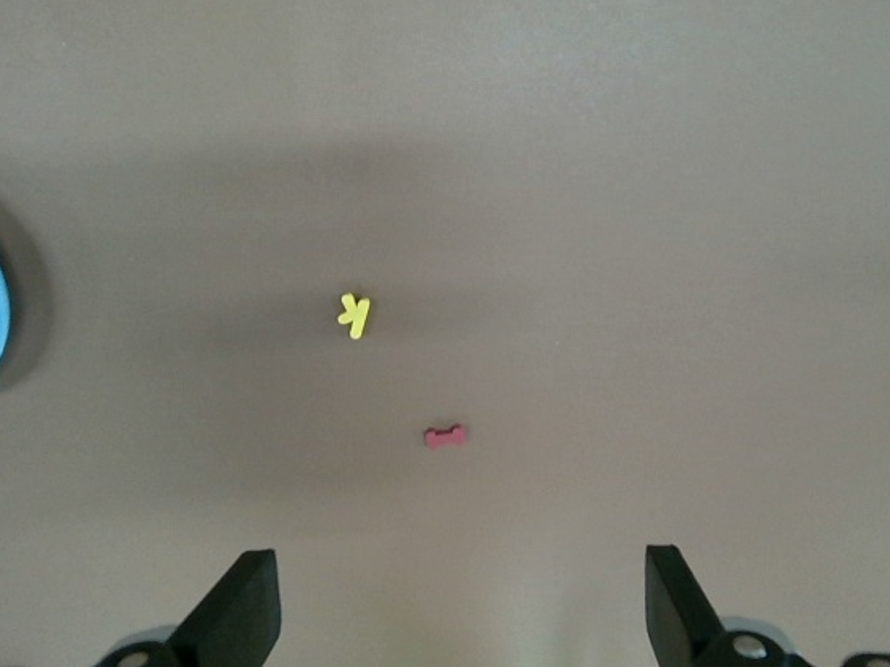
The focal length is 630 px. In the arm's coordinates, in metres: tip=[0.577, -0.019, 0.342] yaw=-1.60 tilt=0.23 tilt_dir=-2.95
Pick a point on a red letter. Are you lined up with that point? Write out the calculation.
Red letter: pixel (445, 435)
Spot straight below the gripper: (462, 260)
Error right in the image ≈ -0.019 m
Error up in the image ≈ -0.154 m
Image right, in the arm's axes = (cos(yaw), sin(yaw)) = (cos(-1.60), sin(-1.60)) = (-0.029, -1.000)
Image up, in the arm's axes = (-sin(yaw), cos(yaw)) = (1.000, -0.029)
Move = error right × image right + error up × image up = -0.019 × (-0.029, -1.000) + (-0.154) × (1.000, -0.029) = (-0.153, 0.023) m
Target = tip + move = (0.577, -0.019) + (-0.153, 0.023) = (0.424, 0.004) m
Length of the move = √((-0.153)² + 0.023²) = 0.155 m
Lined up (within 0.02 m)? 0.155 ≥ 0.02, so no
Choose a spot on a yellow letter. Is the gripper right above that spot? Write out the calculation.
Yellow letter: pixel (357, 316)
Spot straight below the gripper: (462, 260)
Error right in the image ≈ -0.084 m
Error up in the image ≈ -0.041 m
Image right, in the arm's axes = (cos(yaw), sin(yaw)) = (cos(-1.60), sin(-1.60)) = (-0.029, -1.000)
Image up, in the arm's axes = (-sin(yaw), cos(yaw)) = (1.000, -0.029)
Move = error right × image right + error up × image up = -0.084 × (-0.029, -1.000) + (-0.041) × (1.000, -0.029) = (-0.039, 0.085) m
Target = tip + move = (0.577, -0.019) + (-0.039, 0.085) = (0.538, 0.066) m
Length of the move = √((-0.039)² + 0.085²) = 0.094 m
Lined up (within 0.02 m)? 0.094 ≥ 0.02, so no
